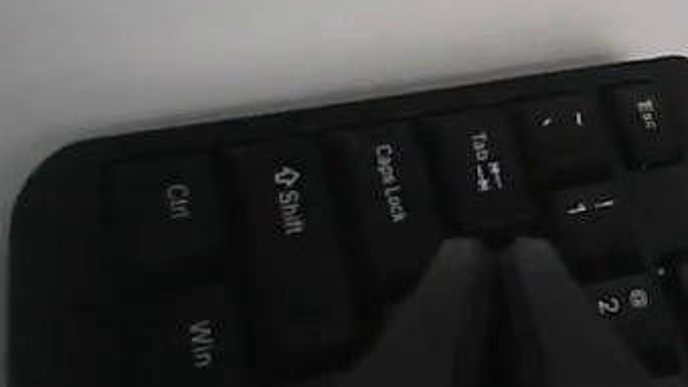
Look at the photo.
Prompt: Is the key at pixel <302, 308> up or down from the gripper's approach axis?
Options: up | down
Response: down

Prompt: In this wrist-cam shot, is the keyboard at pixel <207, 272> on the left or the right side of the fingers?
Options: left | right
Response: left

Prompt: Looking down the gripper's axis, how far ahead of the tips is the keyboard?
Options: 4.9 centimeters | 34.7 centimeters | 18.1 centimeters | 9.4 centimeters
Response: 4.9 centimeters

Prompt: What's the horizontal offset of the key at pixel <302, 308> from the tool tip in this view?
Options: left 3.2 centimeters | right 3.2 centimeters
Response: left 3.2 centimeters

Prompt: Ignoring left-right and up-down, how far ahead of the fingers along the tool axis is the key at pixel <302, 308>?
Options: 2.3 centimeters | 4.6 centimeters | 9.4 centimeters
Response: 4.6 centimeters

